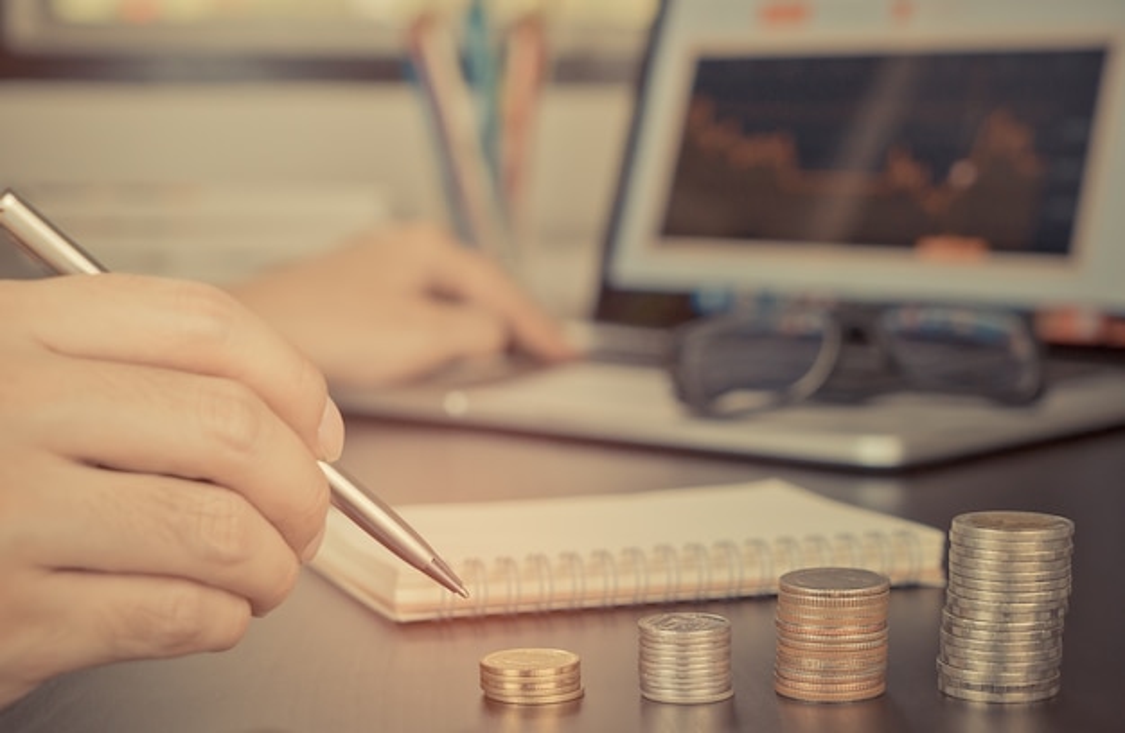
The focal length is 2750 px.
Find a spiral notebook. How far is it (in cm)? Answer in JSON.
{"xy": [626, 550], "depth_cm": 66.2}
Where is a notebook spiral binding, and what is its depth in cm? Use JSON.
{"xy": [671, 572], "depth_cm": 65.6}
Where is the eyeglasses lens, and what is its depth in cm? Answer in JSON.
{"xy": [965, 351], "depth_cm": 92.8}
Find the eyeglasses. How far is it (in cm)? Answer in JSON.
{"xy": [854, 354], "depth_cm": 95.4}
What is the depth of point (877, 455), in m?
0.822
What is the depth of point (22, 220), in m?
0.617
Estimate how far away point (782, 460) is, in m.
0.842
